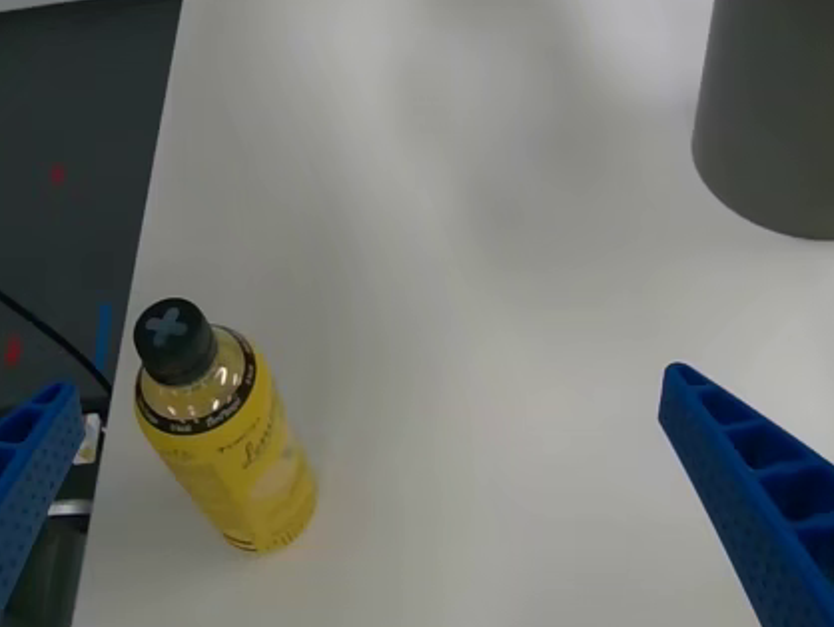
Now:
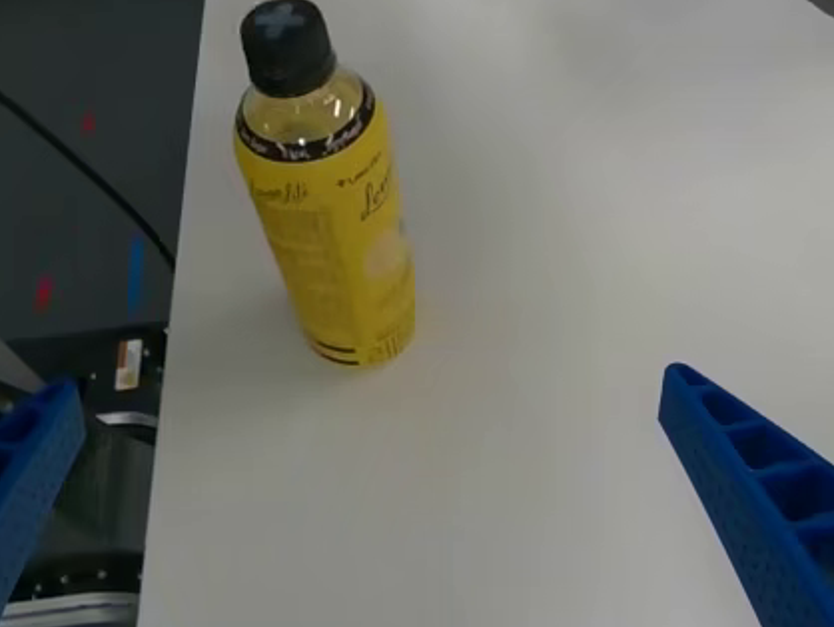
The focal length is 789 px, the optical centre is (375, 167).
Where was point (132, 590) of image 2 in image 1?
out of view
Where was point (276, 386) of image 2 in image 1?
[183, 566]
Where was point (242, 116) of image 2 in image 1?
[139, 387]
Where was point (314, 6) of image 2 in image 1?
[197, 309]
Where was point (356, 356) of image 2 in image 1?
[254, 546]
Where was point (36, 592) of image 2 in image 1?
out of view
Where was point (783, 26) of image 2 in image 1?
[680, 213]
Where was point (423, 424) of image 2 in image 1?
[309, 613]
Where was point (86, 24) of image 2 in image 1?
[71, 73]
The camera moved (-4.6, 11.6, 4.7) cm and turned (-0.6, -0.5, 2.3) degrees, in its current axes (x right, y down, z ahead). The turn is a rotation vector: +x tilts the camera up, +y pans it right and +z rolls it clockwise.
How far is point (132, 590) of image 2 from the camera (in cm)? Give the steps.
Same point in image 1: out of view, so can't triangulate
Depth ≈ 69.8 cm
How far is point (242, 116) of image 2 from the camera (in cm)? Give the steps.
Same point in image 1: (139, 387)
Lens distortion: small
Corrected for the turn = (139, 387) rotated by (0.6, 0.5, -2.3) degrees = (156, 387)
Shift in y = 387 − 116 = 271 px
Pixels from centre = 387 − 167 = 220 px
Depth = (focal length × move down − pixels from centre × move ahead) / shift = (789 × 11.6 − 220 × 4.7) / 271 = (9152.4 − 1034) / 271 = 8118.4 / 271 = 30.0 cm
